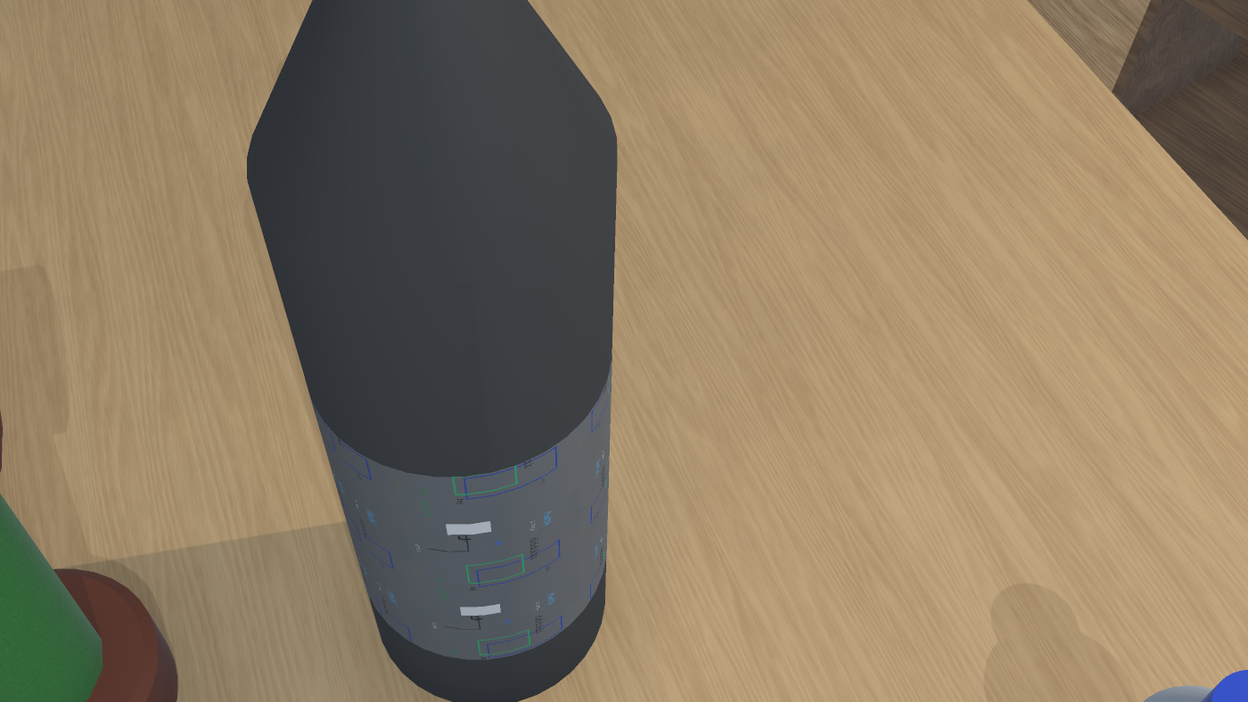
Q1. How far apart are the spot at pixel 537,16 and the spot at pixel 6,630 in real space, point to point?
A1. 24.0 cm

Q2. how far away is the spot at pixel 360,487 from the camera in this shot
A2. 35.7 cm

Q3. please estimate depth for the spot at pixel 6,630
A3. 36.8 cm

